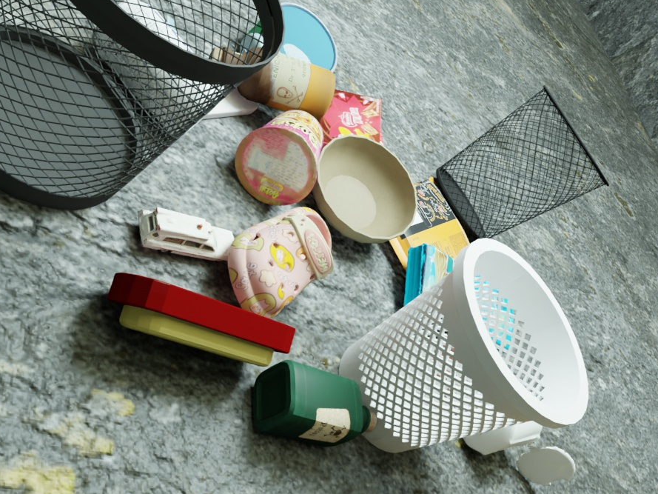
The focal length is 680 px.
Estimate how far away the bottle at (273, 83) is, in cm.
85.0
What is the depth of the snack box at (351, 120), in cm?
98.2
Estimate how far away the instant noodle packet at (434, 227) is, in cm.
101.4
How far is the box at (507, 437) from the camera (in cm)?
86.1
